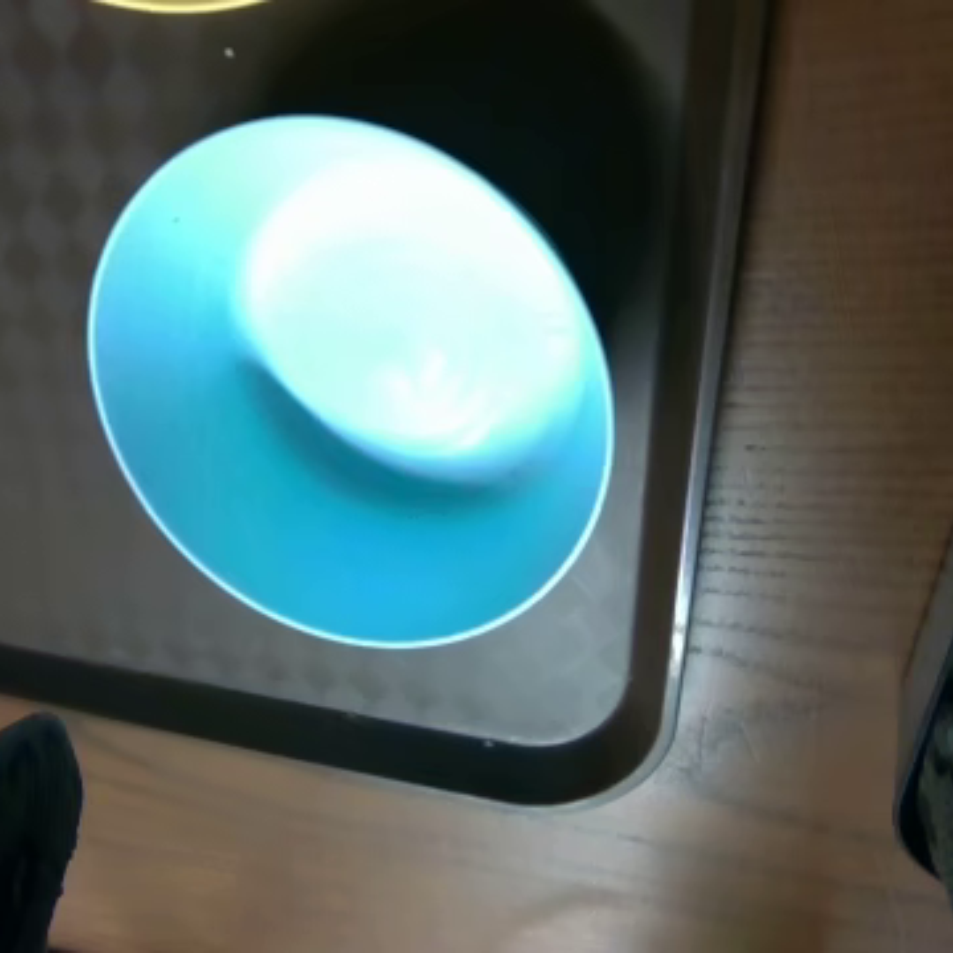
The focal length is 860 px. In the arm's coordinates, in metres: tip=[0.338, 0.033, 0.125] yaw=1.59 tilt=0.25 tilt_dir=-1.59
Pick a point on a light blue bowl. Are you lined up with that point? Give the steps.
Light blue bowl: pixel (387, 557)
Spot straight below the gripper: (593, 467)
Offset right in the image ≈ -0.056 m
Offset up in the image ≈ -0.042 m
Image right, in the arm's axes = (cos(yaw), sin(yaw)) = (cos(1.59), sin(1.59)) = (-0.019, 1.000)
Image up, in the arm's axes = (-sin(yaw), cos(yaw)) = (-1.000, -0.019)
Move = offset right * image right + offset up * image up = -0.056 * (-0.019, 1.000) + (-0.042) * (-1.000, -0.019) = (0.043, -0.055) m
Goal = tip + move = (0.338, 0.033) + (0.043, -0.055) = (0.381, -0.022) m
Length of the move = sqrt(0.043^2 + (-0.055)^2) = 0.070 m
Lined up (within 0.02 m)? 0.070 >= 0.02, so no
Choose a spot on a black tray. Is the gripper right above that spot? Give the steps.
Black tray: pixel (22, 104)
Spot straight below the gripper: (593, 467)
Offset right in the image ≈ -0.159 m
Offset up in the image ≈ 0.067 m
Image right, in the arm's axes = (cos(yaw), sin(yaw)) = (cos(1.59), sin(1.59)) = (-0.019, 1.000)
Image up, in the arm's axes = (-sin(yaw), cos(yaw)) = (-1.000, -0.019)
Move = offset right * image right + offset up * image up = -0.159 * (-0.019, 1.000) + 0.067 * (-1.000, -0.019) = (-0.064, -0.160) m
Goal = tip + move = (0.338, 0.033) + (-0.064, -0.160) = (0.274, -0.127) m
Length of the move = sqrt((-0.064)^2 + (-0.160)^2) = 0.172 m
Lined up (within 0.02 m)? 0.172 >= 0.02, so no
